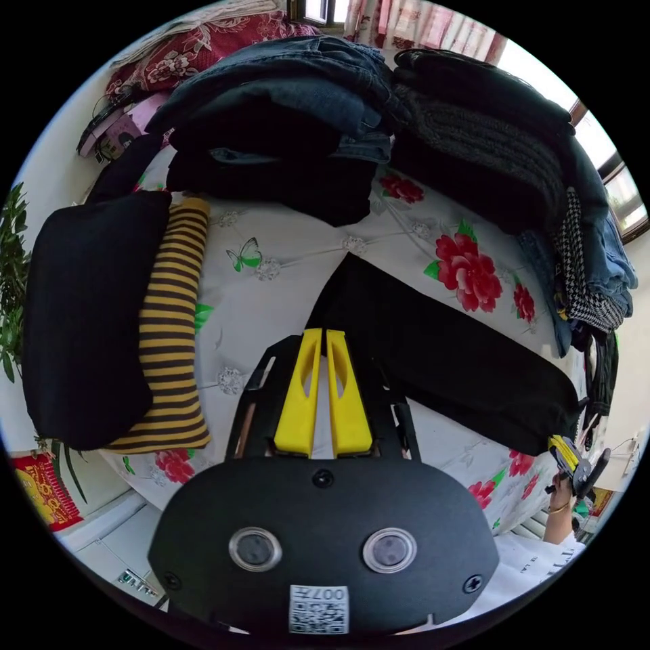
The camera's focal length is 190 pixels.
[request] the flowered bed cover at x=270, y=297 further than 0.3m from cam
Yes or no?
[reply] no
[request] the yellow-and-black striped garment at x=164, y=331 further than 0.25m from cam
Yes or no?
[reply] no
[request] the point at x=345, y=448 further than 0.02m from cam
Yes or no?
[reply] yes
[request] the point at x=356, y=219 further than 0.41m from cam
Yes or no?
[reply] no
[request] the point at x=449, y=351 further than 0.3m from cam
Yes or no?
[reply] no
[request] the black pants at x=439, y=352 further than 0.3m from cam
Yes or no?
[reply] no
